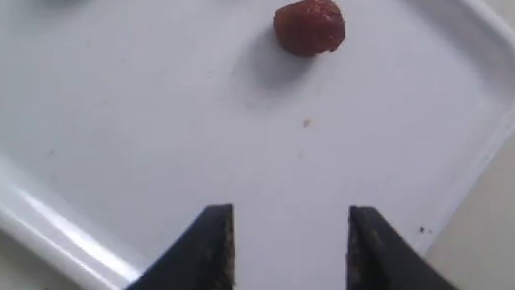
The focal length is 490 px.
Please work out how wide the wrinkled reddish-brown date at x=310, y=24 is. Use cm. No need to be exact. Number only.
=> 3
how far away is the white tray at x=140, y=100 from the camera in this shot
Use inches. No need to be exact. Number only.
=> 8
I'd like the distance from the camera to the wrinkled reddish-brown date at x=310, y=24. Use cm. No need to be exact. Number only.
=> 19
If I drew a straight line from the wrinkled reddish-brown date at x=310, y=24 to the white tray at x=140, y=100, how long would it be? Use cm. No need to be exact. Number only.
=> 7
